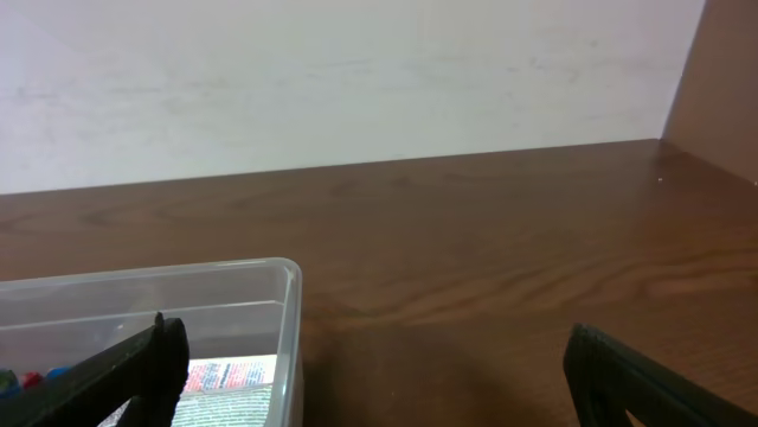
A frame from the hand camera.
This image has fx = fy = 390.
The container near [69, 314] lies roughly 29.5 centimetres from the fingertips.
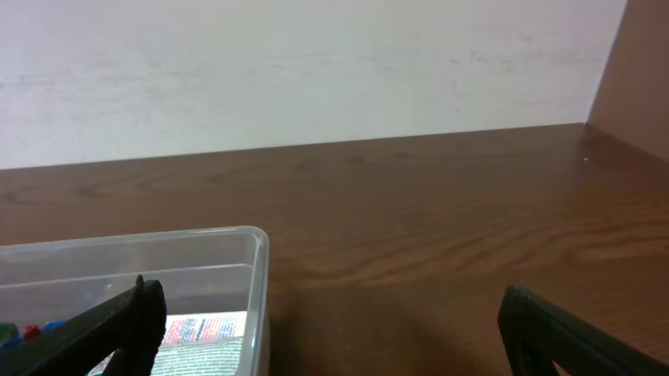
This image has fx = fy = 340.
The container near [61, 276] lies roughly 29.6 centimetres from the fingertips.
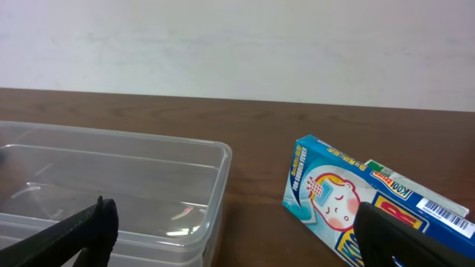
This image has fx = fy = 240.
The container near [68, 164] lies roughly 31.1 centimetres from the fingertips.
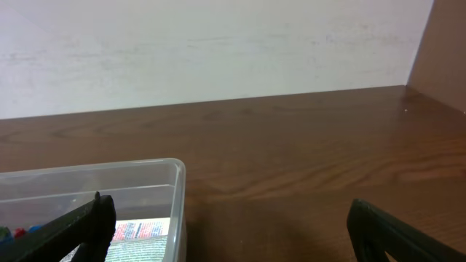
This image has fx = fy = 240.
The container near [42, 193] lies roughly 29.5 centimetres from the fingertips.
